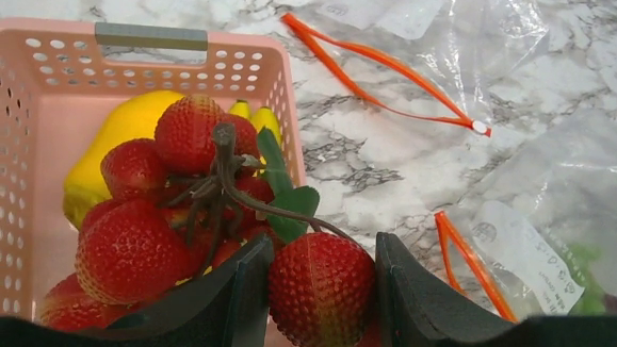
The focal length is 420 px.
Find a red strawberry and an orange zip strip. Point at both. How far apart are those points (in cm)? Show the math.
Red strawberry: pixel (321, 278), depth ≈ 12.1 cm
Orange zip strip: pixel (304, 31), depth ≈ 46.0 cm
Difference in the image plane ≈ 20.5 cm
Depth difference = 46.0 - 12.1 = 33.9 cm
Total distance = sqrt(difference in the image plane^2 + depth difference^2) = sqrt(20.5^2 + 33.9^2) = 39.6 cm
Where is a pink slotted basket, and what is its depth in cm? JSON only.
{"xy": [60, 86], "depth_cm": 34.6}
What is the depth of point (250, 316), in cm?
11.7
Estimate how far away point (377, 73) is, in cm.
48.5
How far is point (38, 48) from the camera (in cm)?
30.2
